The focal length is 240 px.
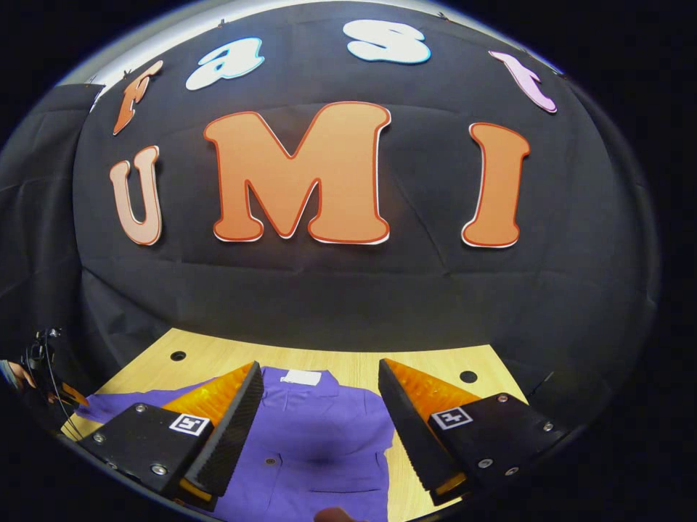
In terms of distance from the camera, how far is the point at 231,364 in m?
0.532

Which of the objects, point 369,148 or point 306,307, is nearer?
point 369,148

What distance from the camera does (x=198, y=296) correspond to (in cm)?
53.9

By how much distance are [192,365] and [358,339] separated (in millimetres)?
485

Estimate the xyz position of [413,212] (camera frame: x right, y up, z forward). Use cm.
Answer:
(12.0, 9.8, 40.6)

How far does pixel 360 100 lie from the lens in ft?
1.009

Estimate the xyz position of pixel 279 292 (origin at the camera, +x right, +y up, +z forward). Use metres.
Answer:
(-0.159, -0.083, 0.519)

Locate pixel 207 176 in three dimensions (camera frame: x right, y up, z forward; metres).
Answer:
(-0.272, 0.196, 0.375)

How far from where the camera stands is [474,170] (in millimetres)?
356

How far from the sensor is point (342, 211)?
1.328 ft

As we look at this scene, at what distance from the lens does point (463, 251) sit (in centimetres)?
44.5

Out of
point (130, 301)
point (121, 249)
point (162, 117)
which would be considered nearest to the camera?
point (162, 117)

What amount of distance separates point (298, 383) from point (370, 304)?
281 millimetres

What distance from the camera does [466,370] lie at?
540mm

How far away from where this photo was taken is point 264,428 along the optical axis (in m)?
0.324

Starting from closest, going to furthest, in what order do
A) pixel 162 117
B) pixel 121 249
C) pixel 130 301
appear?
pixel 162 117 < pixel 121 249 < pixel 130 301

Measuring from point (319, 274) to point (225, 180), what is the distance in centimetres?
29.1

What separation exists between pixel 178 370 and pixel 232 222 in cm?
49.7

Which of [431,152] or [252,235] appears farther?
[252,235]

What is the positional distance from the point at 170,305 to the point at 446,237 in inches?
30.86

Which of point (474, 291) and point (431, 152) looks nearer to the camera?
point (431, 152)

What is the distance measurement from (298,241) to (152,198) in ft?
1.276

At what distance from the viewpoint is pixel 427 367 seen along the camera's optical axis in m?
0.567
